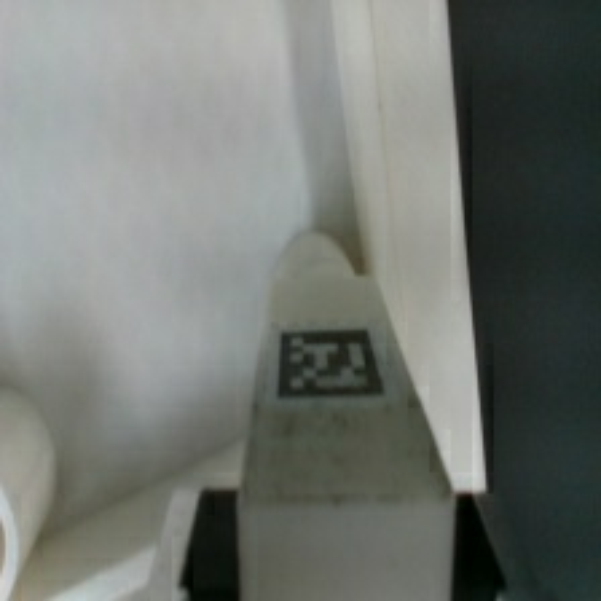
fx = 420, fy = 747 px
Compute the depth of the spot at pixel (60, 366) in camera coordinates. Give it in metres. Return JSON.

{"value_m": 0.147}

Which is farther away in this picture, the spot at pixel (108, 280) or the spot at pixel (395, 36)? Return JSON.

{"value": "spot at pixel (108, 280)"}

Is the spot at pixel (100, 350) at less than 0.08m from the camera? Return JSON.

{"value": false}

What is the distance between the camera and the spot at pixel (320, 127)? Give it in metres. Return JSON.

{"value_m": 0.141}

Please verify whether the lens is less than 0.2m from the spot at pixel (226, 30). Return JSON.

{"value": true}

